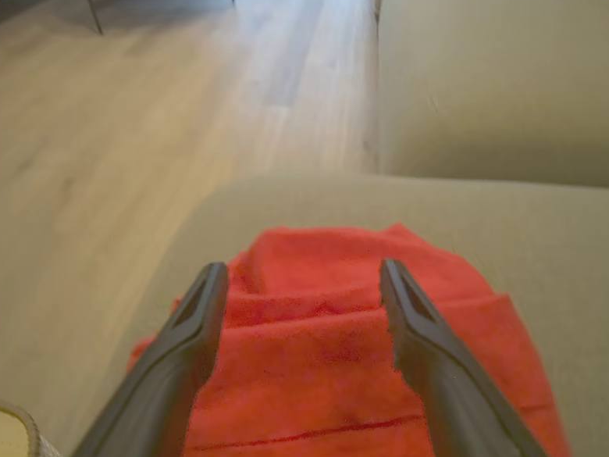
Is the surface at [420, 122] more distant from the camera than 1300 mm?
no
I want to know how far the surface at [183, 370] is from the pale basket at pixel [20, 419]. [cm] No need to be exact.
roughly 50 cm
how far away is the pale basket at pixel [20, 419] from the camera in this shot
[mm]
roughly 419 mm
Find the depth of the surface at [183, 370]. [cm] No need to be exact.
roughly 7 cm
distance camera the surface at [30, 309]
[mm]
roughly 713 mm
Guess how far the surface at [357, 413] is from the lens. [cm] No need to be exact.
roughly 12 cm
